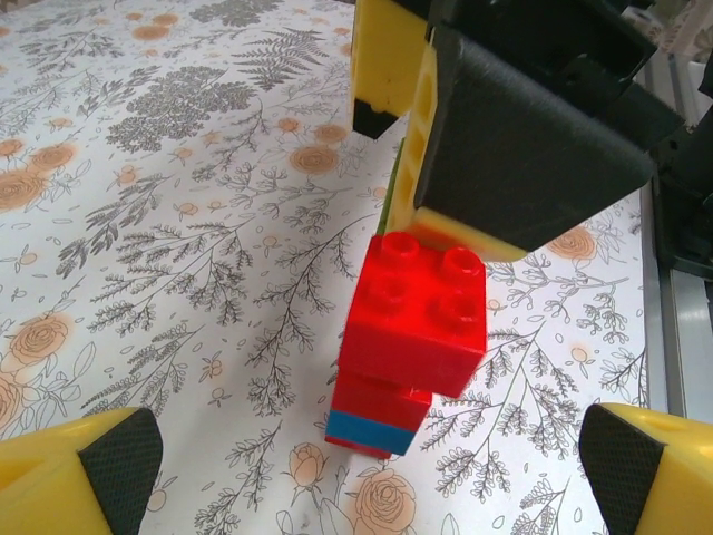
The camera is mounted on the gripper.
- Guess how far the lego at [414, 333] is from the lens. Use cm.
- About 9.5 cm from the camera.
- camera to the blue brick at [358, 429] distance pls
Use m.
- It's 0.148 m away.
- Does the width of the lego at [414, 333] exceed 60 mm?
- No.
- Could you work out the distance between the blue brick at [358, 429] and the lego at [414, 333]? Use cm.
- Somewhere around 6.8 cm.
